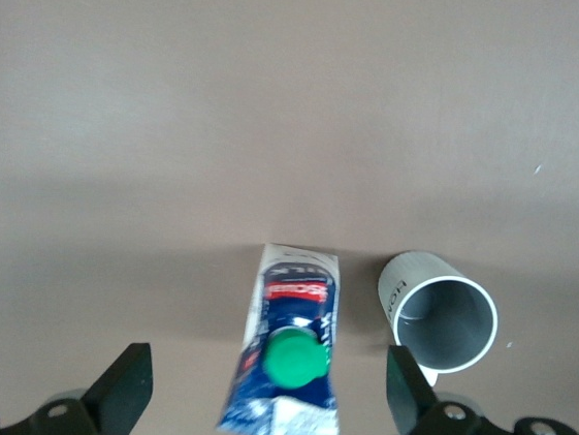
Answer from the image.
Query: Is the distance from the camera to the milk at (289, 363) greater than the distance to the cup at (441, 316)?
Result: No
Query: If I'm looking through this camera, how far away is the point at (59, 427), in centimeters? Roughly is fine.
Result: About 10 centimeters
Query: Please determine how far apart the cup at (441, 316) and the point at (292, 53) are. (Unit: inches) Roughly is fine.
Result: About 12 inches
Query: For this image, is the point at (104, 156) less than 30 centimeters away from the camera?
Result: No
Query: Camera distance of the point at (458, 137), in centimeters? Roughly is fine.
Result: About 39 centimeters
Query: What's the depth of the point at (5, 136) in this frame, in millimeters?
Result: About 411 millimeters
